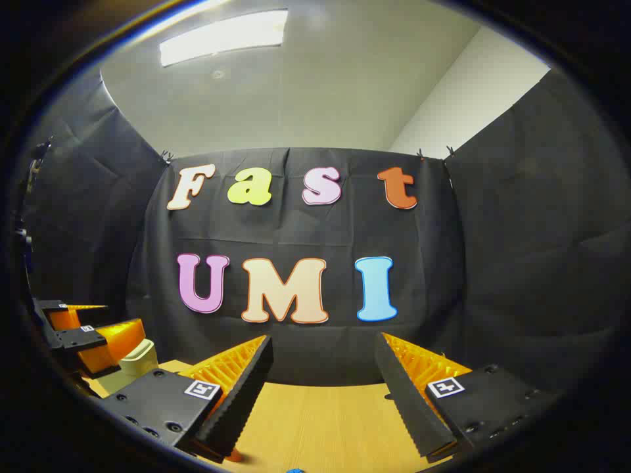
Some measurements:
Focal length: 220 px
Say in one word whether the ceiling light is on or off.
On

What's the camera depth reading for the spot at (139, 238)? Use centimetres. Answer in a sentence.
Along the camera's viewing axis, the spot at (139, 238) is 98.6 centimeters out.

Which is further into the scene, the desktop at pixel (331, 420) or the spot at (398, 165)? Answer in a sentence.
Depth comparison of the desktop at pixel (331, 420) and the spot at (398, 165): the farther is the spot at (398, 165).

How much distance separates the camera from the spot at (411, 215)? Use centimetres. Answer in a sentence.
The distance between the lens and the spot at (411, 215) is 94.3 centimeters.

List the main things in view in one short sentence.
In view are colorful letters on a black backdrop, a wooden table, black grippers with orange ribbed fingers, and a ceiling light.

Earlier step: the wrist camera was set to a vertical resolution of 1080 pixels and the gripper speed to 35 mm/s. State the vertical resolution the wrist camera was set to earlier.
The wrist camera was set to a vertical resolution of 1080 pixels.

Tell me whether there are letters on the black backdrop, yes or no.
Yes, there are.

How far back from the lens is the spot at (332, 272)? Use centimetres. Answer in a sentence.
From where the picture was taken, the spot at (332, 272) is about 82.6 centimeters away.

